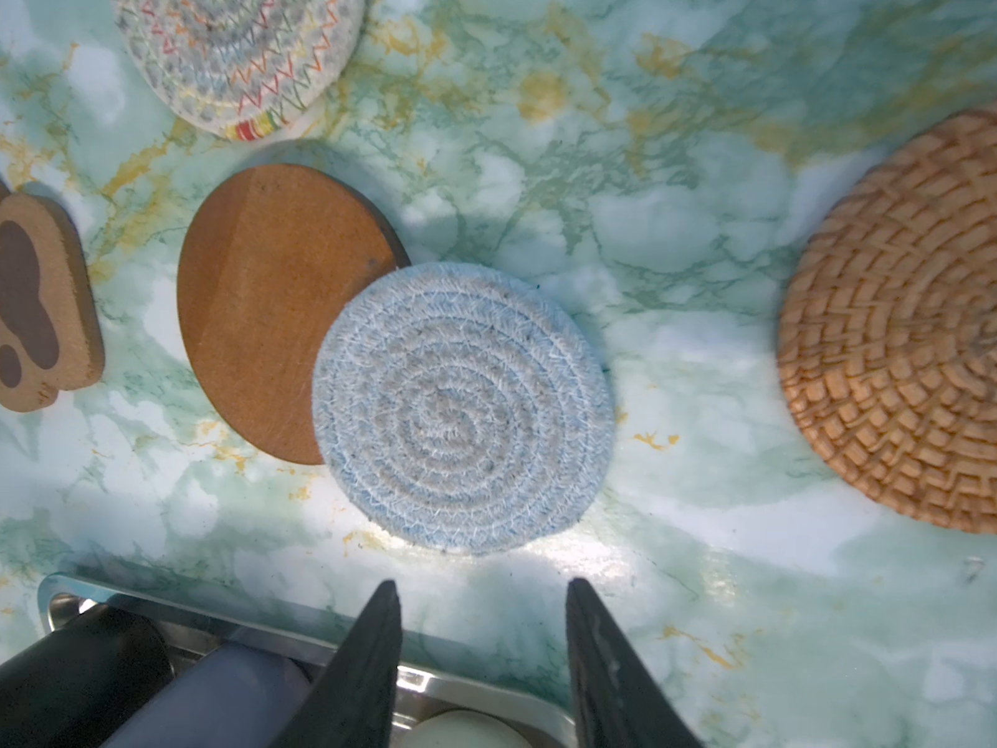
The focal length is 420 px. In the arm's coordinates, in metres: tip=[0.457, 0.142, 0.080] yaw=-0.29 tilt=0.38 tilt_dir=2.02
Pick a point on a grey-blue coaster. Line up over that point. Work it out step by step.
Grey-blue coaster: pixel (462, 409)
Where the gripper would land: (515, 487)
Error right in the image ≈ -0.018 m
Error up in the image ≈ 0.027 m
Image right, in the arm's axes = (cos(yaw), sin(yaw)) = (cos(-0.29), sin(-0.29)) = (0.958, -0.286)
Image up, in the arm's axes = (-sin(yaw), cos(yaw)) = (0.286, 0.958)
Move = error right · image right + error up · image up = -0.018 · (0.958, -0.286) + 0.027 · (0.286, 0.958) = (-0.010, 0.031) m
Goal = tip + move = (0.457, 0.142) + (-0.010, 0.031) = (0.447, 0.173) m
Distance to move = √((-0.010)² + 0.031²) = 0.033 m
Lined up to begin with (within 0.02 m)? 0.033 ≥ 0.02, so no
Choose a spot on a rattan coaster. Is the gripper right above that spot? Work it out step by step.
Rattan coaster: pixel (911, 356)
Where the gripper would land: (515, 487)
Error right in the image ≈ 0.107 m
Error up in the image ≈ 0.050 m
Image right, in the arm's axes = (cos(yaw), sin(yaw)) = (cos(-0.29), sin(-0.29)) = (0.958, -0.286)
Image up, in the arm's axes = (-sin(yaw), cos(yaw)) = (0.286, 0.958)
Move = error right · image right + error up · image up = 0.107 · (0.958, -0.286) + 0.050 · (0.286, 0.958) = (0.117, 0.017) m
Goal = tip + move = (0.457, 0.142) + (0.117, 0.017) = (0.574, 0.159) m
Distance to move = √(0.117² + 0.017²) = 0.118 m
Lined up (within 0.02 m)? 0.118 ≥ 0.02, so no
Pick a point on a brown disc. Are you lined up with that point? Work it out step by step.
Brown disc: pixel (288, 242)
Where the gripper would land: (515, 487)
Error right in the image ≈ -0.086 m
Error up in the image ≈ 0.081 m
Image right, in the arm's axes = (cos(yaw), sin(yaw)) = (cos(-0.29), sin(-0.29)) = (0.958, -0.286)
Image up, in the arm's axes = (-sin(yaw), cos(yaw)) = (0.286, 0.958)
Move = error right · image right + error up · image up = -0.086 · (0.958, -0.286) + 0.081 · (0.286, 0.958) = (-0.059, 0.102) m
Goal = tip + move = (0.457, 0.142) + (-0.059, 0.102) = (0.398, 0.244) m
Distance to move = √((-0.059)² + 0.102²) = 0.118 m
Lined up (within 0.02 m)? 0.118 ≥ 0.02, so no
